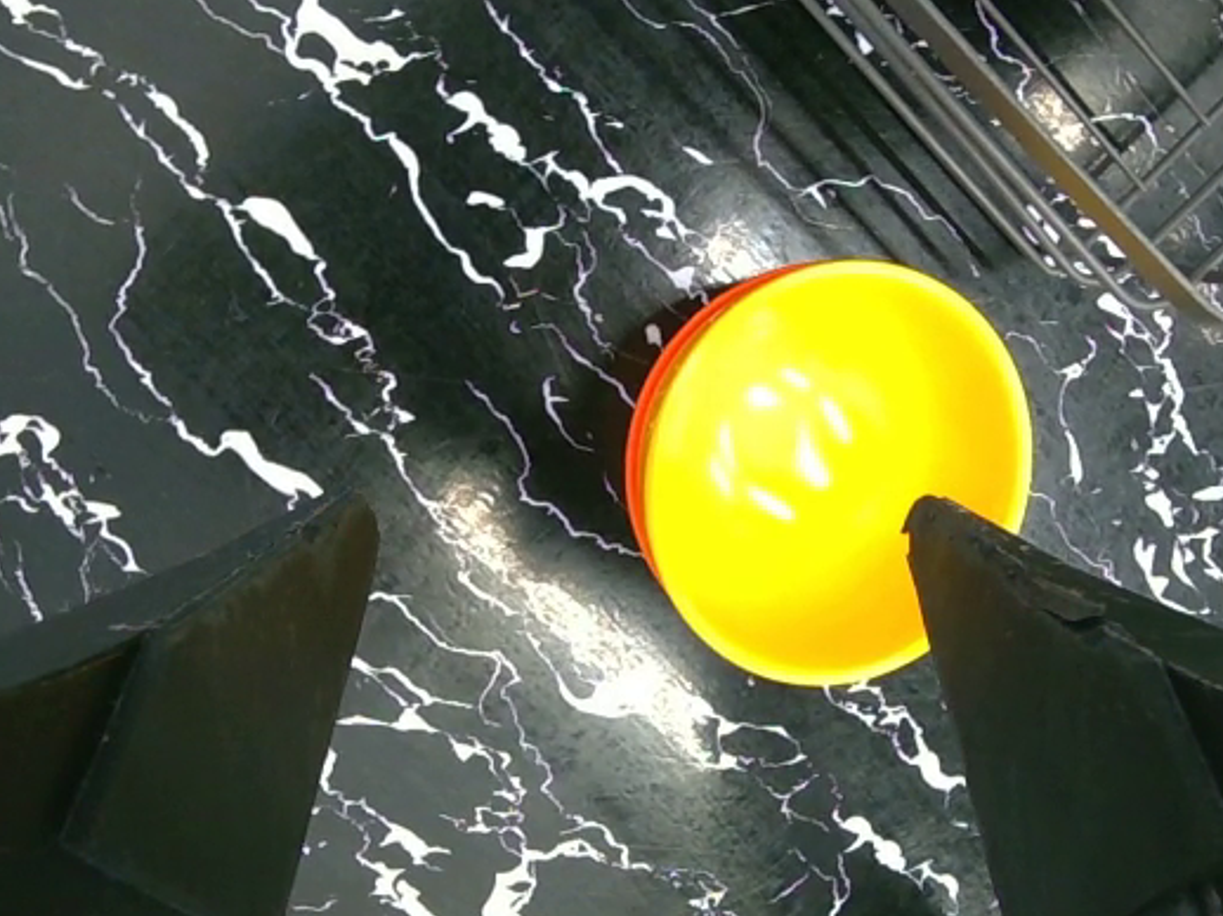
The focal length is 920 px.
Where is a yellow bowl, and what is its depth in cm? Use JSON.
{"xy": [851, 388], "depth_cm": 26.7}
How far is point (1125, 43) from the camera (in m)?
0.311
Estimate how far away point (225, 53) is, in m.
0.279
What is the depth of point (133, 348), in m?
0.283
